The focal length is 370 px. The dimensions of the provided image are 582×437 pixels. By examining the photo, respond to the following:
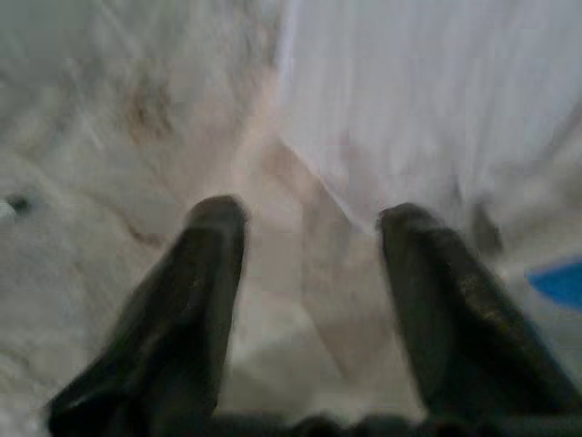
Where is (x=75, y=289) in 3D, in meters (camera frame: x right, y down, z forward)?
(-0.418, 0.146, 0.707)

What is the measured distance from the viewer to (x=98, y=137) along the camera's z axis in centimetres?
84.5

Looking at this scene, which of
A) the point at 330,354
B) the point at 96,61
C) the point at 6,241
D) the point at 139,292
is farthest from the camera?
the point at 96,61

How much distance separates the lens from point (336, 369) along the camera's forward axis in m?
0.64

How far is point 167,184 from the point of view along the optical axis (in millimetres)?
789

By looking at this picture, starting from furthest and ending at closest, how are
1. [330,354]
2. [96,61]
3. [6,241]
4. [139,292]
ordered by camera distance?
[96,61]
[6,241]
[330,354]
[139,292]

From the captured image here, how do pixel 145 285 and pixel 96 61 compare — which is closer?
pixel 145 285

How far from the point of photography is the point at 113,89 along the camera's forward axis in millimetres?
893

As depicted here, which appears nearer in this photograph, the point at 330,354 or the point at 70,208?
the point at 330,354

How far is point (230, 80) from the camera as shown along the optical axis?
89.0 cm

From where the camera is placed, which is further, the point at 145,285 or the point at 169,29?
the point at 169,29

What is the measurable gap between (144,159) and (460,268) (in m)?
0.84

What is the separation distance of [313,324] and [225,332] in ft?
2.04

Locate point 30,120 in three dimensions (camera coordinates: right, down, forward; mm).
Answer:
(-624, -225, 871)

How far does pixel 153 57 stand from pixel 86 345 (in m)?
0.69

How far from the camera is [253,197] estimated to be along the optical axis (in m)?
0.76

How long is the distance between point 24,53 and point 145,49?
0.32 m

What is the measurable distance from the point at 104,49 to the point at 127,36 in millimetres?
70

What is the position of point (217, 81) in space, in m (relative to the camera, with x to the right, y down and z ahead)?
(-0.178, -0.324, 0.890)

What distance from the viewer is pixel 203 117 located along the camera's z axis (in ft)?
2.78

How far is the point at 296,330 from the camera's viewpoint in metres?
0.66

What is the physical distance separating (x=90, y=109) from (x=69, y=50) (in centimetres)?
21.7

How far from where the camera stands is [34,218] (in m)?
0.79
